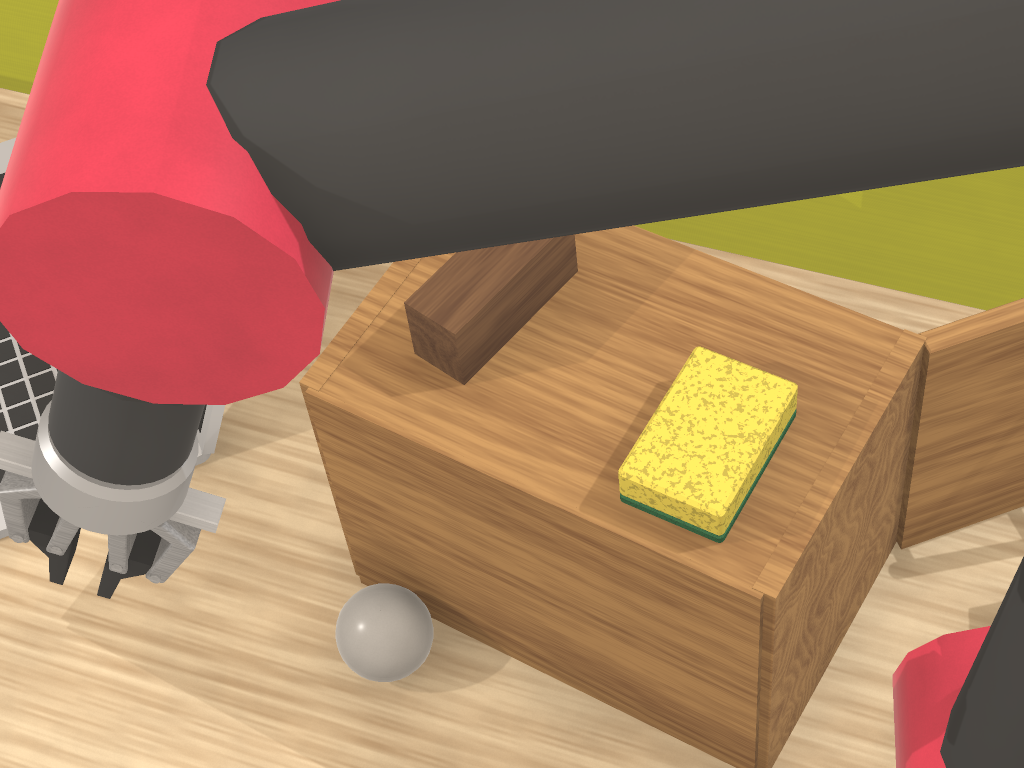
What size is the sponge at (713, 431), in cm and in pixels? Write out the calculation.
Actual size ≈ 9.0 cm
Opposite edges: (663, 519), (751, 366)
Size in the image = √((751 - 663)² + (519 - 366)²) = 177 px
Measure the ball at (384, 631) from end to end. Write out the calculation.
Actual size ≈ 5.5 cm
Opposite edges: (349, 667), (419, 598)
Size in the image = √((419 - 349)² + (667 - 598)²) = 98 px
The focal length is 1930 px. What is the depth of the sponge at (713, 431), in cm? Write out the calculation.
Distance = focal length · actual size / size in the image = 1930 · 9.0 / 177 = 98.1 cm
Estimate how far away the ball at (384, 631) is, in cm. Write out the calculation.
Distance = focal length · actual size / size in the image = 1930 · 5.5 / 98 = 108.3 cm
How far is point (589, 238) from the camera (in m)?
1.056
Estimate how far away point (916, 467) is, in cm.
107.8
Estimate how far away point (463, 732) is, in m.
1.105
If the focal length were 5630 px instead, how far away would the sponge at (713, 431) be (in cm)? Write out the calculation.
Distance = focal length · actual size / size in the image = 5630 · 9.0 / 177 = 286.3 cm
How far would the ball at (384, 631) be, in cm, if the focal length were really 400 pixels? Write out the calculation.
Distance = focal length · actual size / size in the image = 400 · 5.5 / 98 = 22.4 cm
